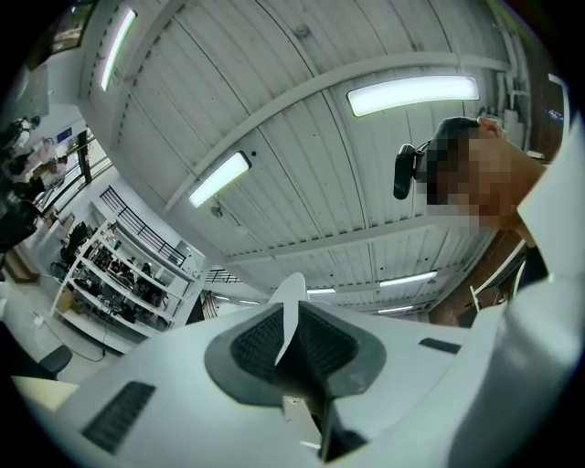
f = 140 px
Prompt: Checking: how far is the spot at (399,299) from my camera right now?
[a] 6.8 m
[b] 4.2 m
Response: b

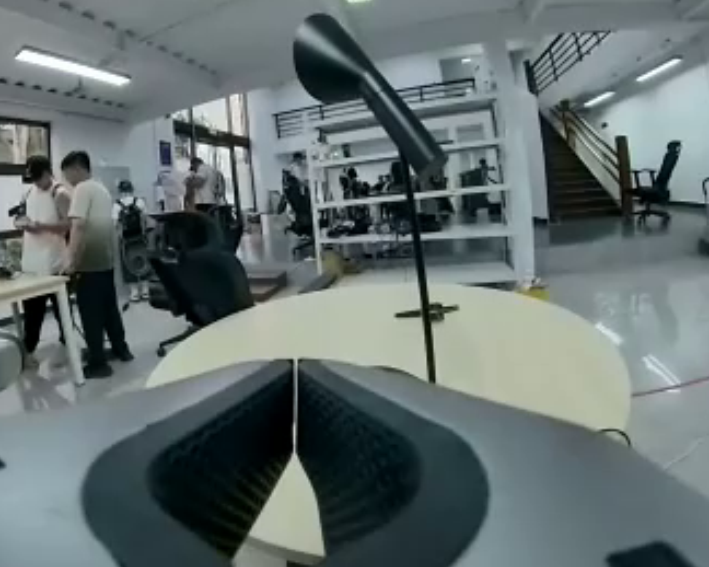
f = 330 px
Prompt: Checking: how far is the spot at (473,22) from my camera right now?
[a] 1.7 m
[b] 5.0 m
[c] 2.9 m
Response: c

